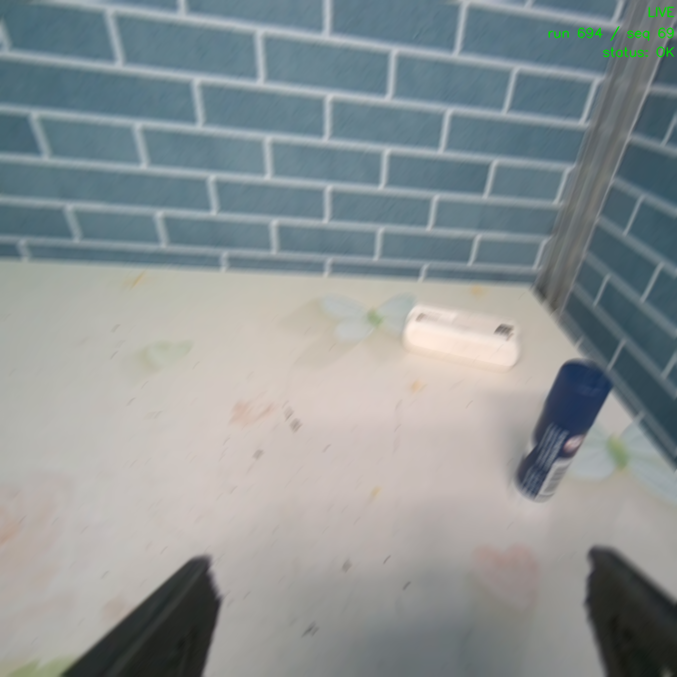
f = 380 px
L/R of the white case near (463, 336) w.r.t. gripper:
right
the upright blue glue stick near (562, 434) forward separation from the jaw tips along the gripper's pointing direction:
103 millimeters
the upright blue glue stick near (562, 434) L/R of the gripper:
right
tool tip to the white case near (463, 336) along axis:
252 millimeters
